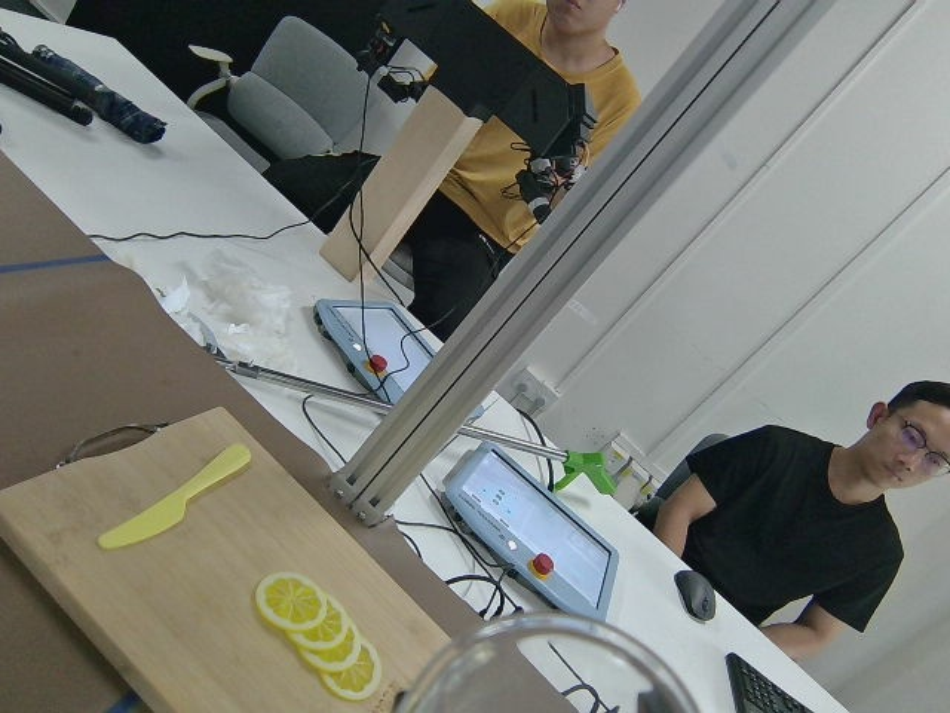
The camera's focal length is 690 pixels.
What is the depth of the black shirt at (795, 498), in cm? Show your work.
True span ≈ 39.0 cm
Edge pixels: (788, 600), (800, 434)
Span in pixels = √((800 − 788)² + (600 − 434)²) = 166 px
Depth = focal length × true span ÷ span in pixels = 690 × 39.0 ÷ 166 = 162.1 cm
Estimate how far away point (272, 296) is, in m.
1.048
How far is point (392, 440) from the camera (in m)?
0.670
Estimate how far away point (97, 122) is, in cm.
120.7
